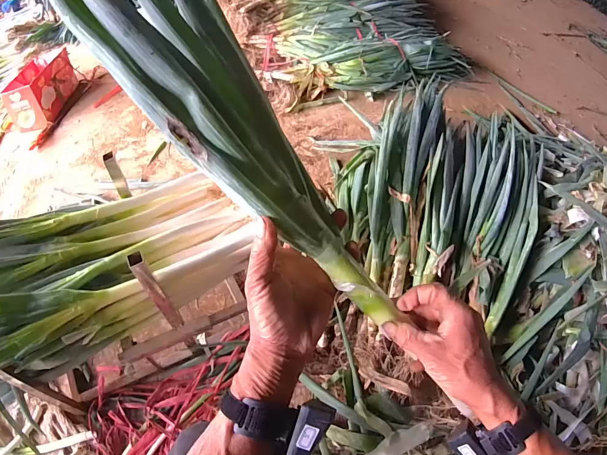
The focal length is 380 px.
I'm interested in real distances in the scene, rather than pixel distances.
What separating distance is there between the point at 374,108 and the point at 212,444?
4.417ft

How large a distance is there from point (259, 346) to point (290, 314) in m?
0.041

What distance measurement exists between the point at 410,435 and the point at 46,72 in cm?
200.8

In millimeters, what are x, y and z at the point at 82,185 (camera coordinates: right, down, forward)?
(-812, -164, 1219)

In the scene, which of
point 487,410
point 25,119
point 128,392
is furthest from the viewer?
point 25,119

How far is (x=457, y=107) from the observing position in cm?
150.0

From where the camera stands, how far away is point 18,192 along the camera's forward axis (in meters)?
1.218

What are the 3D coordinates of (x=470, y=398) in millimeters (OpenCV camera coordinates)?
(152, 151, 290)

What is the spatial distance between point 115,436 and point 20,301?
0.439 meters

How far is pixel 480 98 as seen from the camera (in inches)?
62.18

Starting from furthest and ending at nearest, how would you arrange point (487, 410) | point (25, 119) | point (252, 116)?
1. point (25, 119)
2. point (252, 116)
3. point (487, 410)

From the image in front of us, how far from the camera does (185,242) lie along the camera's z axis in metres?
0.693

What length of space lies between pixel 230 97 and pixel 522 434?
42.4 cm

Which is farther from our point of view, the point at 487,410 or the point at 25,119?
the point at 25,119

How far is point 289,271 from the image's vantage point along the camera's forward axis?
0.371m

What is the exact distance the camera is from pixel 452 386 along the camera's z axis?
30.1 cm

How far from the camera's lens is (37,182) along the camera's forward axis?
1242 millimetres

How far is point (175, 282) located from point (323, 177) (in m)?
0.717

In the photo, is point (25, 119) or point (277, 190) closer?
point (277, 190)

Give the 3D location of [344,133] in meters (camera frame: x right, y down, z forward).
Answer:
(0.153, -0.347, 1.367)

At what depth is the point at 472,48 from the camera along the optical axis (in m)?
1.937

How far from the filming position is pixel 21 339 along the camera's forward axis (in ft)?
1.555
